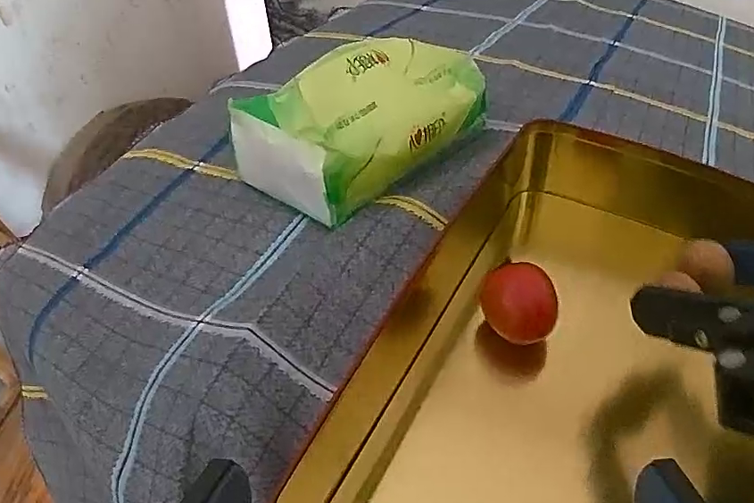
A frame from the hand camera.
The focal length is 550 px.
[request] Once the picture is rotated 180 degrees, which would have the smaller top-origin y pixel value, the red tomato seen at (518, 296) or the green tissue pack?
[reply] the red tomato
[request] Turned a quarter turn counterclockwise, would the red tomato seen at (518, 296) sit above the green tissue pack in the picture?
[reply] yes
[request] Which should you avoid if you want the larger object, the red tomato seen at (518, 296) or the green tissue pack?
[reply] the red tomato
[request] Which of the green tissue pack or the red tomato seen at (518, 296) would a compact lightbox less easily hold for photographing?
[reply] the green tissue pack
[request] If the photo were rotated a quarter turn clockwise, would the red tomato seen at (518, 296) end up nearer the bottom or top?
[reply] bottom
